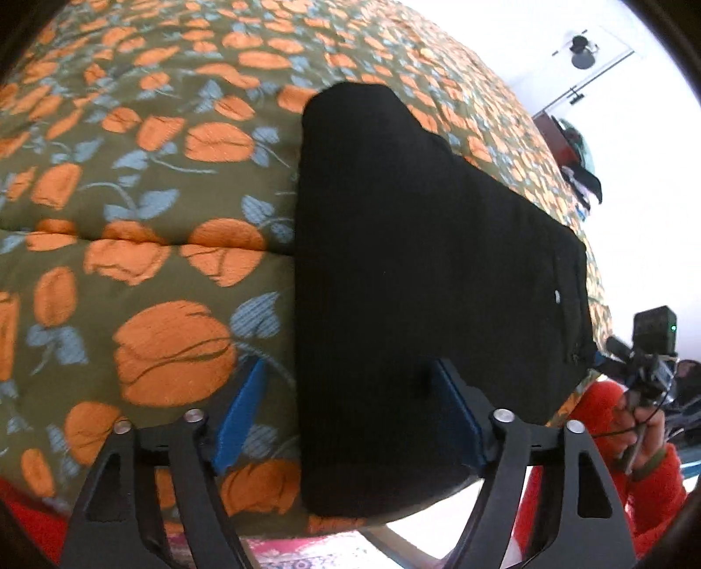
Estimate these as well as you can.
<question>Which lies at the greater depth: pixel (556, 306) or the black pants at (416, 272)?</question>
<answer>Pixel (556, 306).</answer>
<question>Compute the norm of the vector from pixel (408, 379) to the black pants at (416, 272).</question>
<answer>4.9 cm.</answer>
<question>Under 20 cm from the camera, pixel (303, 468)? (yes/no)</question>
<answer>Yes.</answer>
<question>What's the depth of pixel (443, 244) in this frame?</question>
<answer>13.7 cm.</answer>
<question>Camera-to-pixel (408, 379) range?</question>
<answer>11.0 cm.</answer>
<question>How far is pixel (303, 468) away from pixel (443, 244)?</question>
<answer>12.9 cm.</answer>
